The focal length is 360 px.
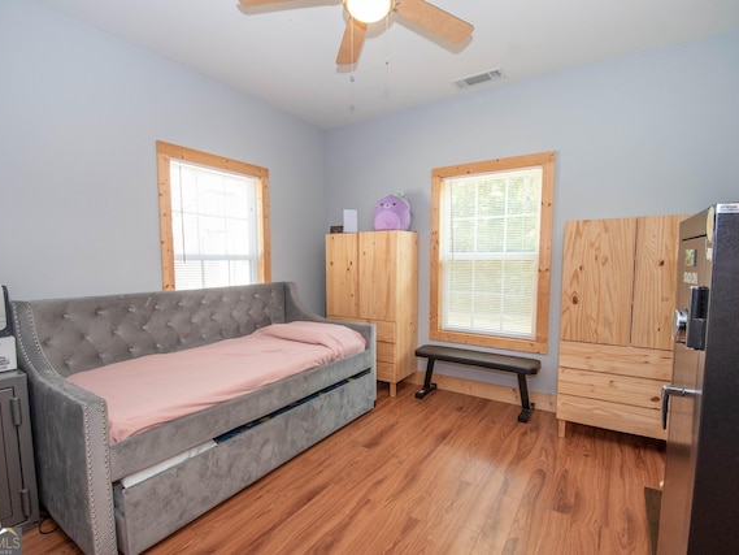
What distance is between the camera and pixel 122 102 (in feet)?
7.83

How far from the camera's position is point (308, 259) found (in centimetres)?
404

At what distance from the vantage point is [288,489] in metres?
2.04

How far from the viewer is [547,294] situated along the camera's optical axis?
10.3 feet

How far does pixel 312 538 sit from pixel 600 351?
2.18 metres

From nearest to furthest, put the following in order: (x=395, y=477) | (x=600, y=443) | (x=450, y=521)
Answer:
1. (x=450, y=521)
2. (x=395, y=477)
3. (x=600, y=443)

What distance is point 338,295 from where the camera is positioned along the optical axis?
12.2ft

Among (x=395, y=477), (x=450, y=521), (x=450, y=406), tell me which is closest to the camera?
(x=450, y=521)

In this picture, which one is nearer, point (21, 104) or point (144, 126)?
point (21, 104)

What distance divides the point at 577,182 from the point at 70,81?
3.60m

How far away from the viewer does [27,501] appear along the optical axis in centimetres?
166

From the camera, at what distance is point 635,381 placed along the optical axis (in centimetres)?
250

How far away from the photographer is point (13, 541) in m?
0.95

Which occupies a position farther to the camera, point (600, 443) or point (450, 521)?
point (600, 443)

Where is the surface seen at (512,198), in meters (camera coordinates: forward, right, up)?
(3.27, 1.25, 0.70)

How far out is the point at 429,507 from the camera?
6.32 feet

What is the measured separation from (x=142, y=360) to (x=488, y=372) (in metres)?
2.83

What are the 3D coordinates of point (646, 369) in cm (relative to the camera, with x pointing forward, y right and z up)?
(246, 180, -60)

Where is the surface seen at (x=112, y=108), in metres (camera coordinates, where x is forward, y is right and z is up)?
(2.34, -1.70, 1.11)

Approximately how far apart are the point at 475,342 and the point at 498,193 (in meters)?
1.38

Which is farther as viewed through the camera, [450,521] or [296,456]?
[296,456]

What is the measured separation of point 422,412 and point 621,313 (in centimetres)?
164

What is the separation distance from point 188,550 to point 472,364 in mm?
2299
